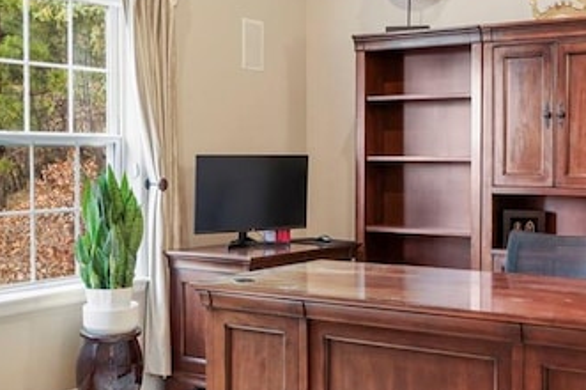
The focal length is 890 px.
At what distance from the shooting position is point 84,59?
15.2 ft

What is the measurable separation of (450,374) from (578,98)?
218 cm

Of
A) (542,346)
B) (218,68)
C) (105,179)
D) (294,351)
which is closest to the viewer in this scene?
(542,346)

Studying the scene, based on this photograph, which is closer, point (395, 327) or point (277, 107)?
point (395, 327)

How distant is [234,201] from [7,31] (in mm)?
1442

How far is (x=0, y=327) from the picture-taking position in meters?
4.11

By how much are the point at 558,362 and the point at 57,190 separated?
2745 millimetres

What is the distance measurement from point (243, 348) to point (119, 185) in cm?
146

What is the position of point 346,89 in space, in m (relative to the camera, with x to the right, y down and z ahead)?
(0.35, -0.69, 5.81)

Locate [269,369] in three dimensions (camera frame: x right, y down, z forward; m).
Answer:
(-0.09, 0.65, 3.33)

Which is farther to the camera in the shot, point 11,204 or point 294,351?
point 11,204

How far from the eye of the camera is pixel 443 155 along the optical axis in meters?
5.36

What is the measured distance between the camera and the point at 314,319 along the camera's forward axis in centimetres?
321

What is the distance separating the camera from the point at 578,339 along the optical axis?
263 centimetres

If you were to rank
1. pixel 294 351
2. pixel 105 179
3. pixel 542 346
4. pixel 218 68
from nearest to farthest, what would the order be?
pixel 542 346, pixel 294 351, pixel 105 179, pixel 218 68

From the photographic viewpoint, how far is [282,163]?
16.5ft

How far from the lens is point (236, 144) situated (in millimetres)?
5410

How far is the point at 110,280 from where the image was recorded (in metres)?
4.21

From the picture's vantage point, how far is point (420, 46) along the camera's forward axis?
16.9ft

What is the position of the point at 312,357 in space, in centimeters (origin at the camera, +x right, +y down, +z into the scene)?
(7, 59, 323)

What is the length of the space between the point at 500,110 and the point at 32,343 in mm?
2686

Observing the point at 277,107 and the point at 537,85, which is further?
the point at 277,107

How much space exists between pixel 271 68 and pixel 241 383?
8.94 ft
